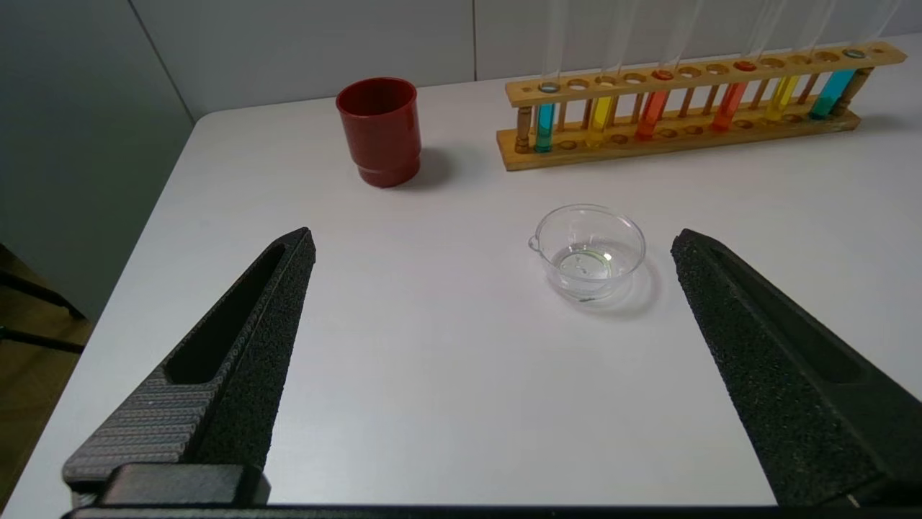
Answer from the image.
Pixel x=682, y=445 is 0.0 cm above the work surface.
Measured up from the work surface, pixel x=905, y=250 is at 0.0 cm.
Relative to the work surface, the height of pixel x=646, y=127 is 2.1 cm.
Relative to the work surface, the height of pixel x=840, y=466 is 24.7 cm.
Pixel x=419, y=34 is 6.7 cm above the work surface.
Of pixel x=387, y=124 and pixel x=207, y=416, pixel x=207, y=416 is higher.
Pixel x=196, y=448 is 25.5 cm above the work surface.
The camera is 32.1 cm above the work surface.
